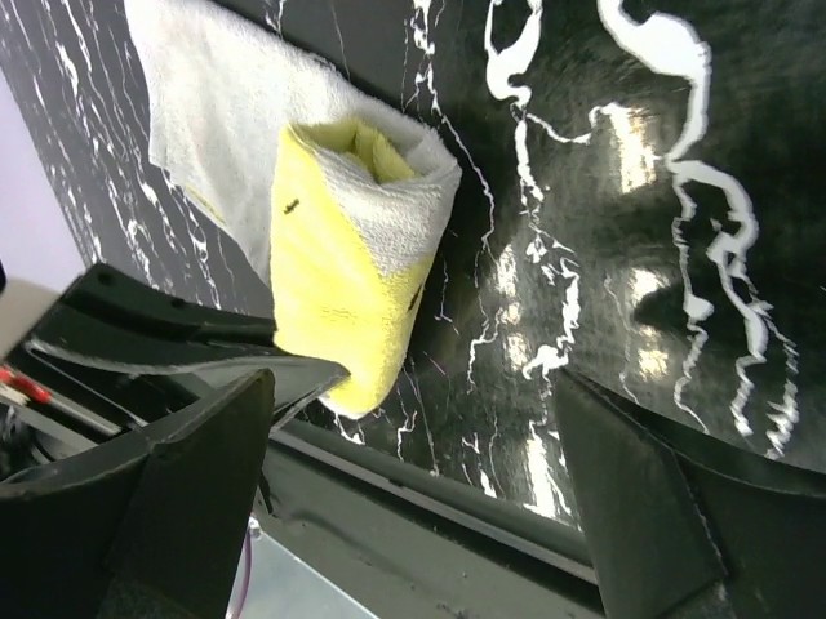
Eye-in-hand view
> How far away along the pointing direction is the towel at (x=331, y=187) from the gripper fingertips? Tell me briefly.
Close to 5.4 cm.
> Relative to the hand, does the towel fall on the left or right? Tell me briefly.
Should be left.
